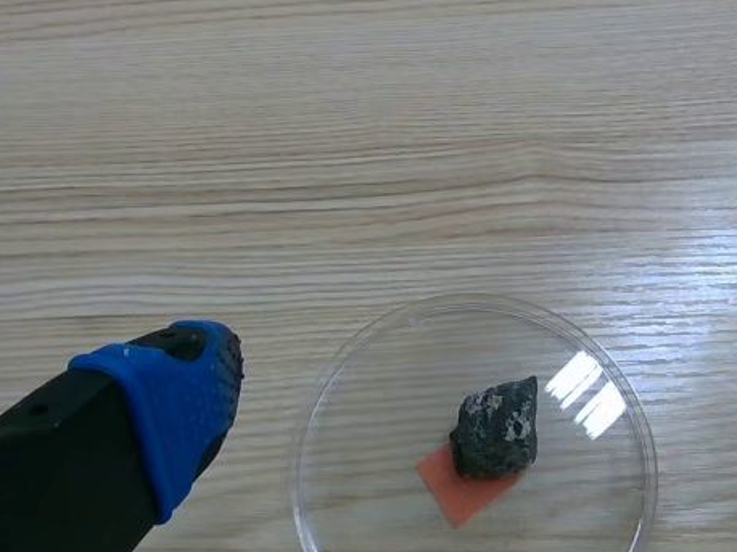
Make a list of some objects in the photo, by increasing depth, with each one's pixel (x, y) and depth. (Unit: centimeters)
1. black rock: [494, 435]; 14.7 cm
2. red paper square: [459, 499]; 16.7 cm

